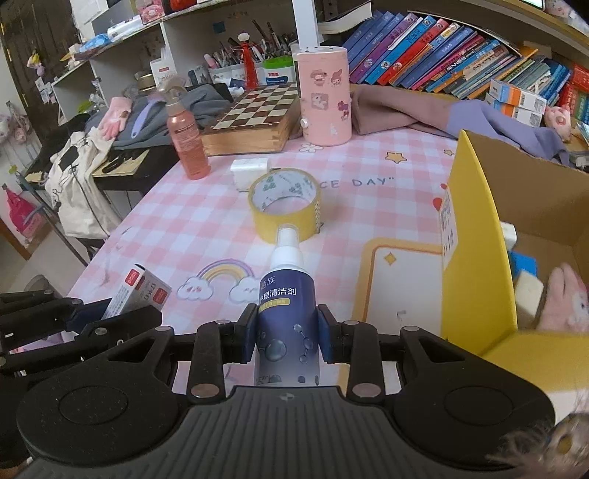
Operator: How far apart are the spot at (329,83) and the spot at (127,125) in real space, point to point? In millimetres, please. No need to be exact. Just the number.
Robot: 522
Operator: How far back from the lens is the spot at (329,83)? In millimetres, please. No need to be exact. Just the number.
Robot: 362
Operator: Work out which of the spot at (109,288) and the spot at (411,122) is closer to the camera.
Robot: spot at (109,288)
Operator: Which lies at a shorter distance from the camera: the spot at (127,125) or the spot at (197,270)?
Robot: spot at (197,270)
